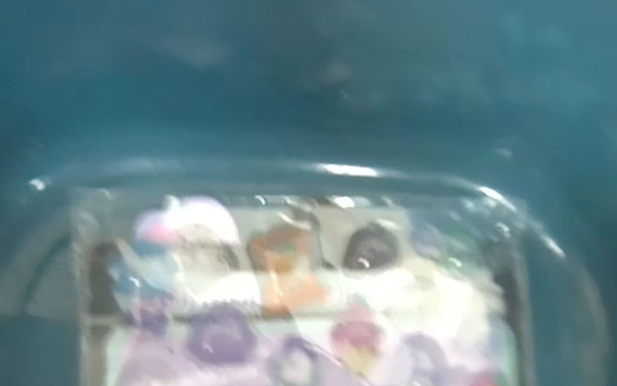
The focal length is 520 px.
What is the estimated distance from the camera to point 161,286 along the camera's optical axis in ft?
0.361

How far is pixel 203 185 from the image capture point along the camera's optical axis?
11.8 centimetres

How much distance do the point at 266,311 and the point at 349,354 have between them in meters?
0.021

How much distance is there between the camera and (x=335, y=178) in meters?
0.124

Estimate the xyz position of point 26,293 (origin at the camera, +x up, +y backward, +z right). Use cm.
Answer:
(-2.0, -10.7, -6.0)

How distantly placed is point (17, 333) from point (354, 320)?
7.4cm

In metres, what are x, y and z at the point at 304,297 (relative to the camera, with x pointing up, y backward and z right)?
(-0.022, -0.116, -0.001)

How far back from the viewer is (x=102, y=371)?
10.4 centimetres

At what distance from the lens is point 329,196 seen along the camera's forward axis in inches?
4.84

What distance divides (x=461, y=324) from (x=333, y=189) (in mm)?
44

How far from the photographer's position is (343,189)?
0.407 feet

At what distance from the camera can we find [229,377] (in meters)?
0.109

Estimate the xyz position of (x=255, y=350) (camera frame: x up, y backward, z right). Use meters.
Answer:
(-0.033, -0.111, -0.012)

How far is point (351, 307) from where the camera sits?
0.118 m

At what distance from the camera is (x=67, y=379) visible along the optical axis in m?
0.104
